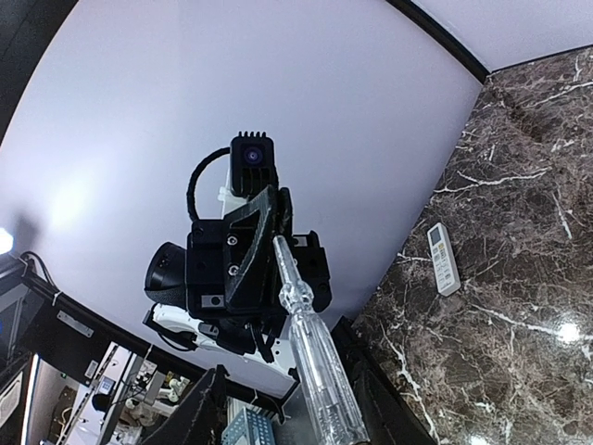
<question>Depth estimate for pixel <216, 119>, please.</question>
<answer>Approximately 599 millimeters.</answer>
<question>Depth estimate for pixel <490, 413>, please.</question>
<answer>Approximately 279 millimeters.</answer>
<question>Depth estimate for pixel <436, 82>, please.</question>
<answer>Approximately 661 millimeters.</answer>
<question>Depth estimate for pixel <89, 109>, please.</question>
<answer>Approximately 550 millimeters.</answer>
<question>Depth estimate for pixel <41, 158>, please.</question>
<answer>Approximately 546 millimeters.</answer>
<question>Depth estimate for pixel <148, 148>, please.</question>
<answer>Approximately 586 millimeters.</answer>
